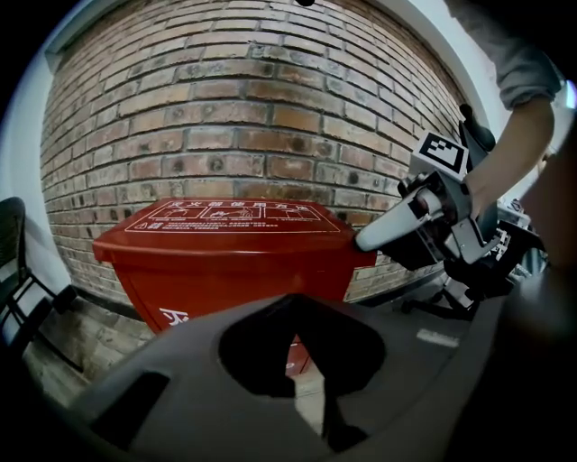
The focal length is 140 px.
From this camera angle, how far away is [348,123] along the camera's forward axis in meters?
0.286

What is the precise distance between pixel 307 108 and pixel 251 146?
6.38 inches

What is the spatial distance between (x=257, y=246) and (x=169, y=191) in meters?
0.316

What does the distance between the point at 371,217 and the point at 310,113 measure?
1.184 feet

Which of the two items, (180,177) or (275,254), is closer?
(275,254)

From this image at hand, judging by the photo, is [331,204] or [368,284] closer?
[331,204]

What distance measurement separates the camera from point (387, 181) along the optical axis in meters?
0.376

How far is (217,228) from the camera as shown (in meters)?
0.141

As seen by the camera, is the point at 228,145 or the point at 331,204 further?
the point at 331,204

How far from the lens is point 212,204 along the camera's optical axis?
0.703ft

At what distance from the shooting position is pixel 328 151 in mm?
307

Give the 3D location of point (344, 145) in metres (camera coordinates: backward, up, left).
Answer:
(-0.309, 0.220, -0.141)

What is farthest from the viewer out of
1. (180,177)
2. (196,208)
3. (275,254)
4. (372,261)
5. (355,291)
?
(355,291)

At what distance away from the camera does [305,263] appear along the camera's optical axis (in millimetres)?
132

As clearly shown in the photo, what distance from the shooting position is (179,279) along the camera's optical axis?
11.9 cm

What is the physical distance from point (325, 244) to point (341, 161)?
286 millimetres

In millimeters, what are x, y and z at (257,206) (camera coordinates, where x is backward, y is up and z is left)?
(-230, 41, 58)

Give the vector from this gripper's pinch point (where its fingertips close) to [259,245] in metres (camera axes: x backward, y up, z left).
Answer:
(-0.013, 0.039, 0.037)

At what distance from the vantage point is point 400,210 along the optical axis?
113 mm

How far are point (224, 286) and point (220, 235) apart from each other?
53mm

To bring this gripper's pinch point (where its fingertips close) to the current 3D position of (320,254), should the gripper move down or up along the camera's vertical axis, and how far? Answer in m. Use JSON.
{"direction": "up", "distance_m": 0.029}

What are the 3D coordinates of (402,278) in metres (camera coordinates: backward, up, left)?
(-0.636, -0.284, -0.650)

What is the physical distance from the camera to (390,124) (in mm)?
303

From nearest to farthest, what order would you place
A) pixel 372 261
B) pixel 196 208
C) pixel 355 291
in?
pixel 372 261 → pixel 196 208 → pixel 355 291

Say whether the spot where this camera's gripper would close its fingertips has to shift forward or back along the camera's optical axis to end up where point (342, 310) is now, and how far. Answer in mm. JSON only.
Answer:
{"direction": "back", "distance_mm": 43}

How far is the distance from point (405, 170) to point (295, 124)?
0.411m

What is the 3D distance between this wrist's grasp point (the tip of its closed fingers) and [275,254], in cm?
3.9
